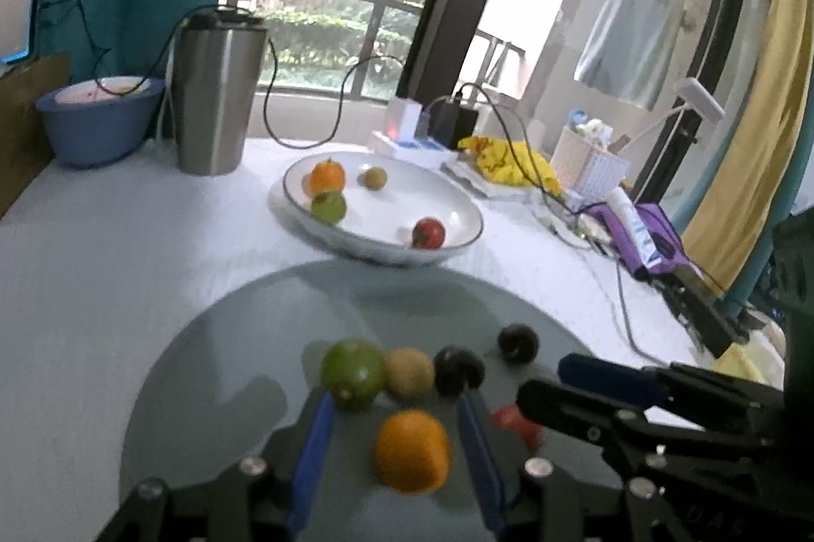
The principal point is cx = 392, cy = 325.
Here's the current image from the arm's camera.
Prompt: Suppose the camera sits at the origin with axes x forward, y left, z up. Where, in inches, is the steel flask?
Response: [9.6, 6.2, 7.6]

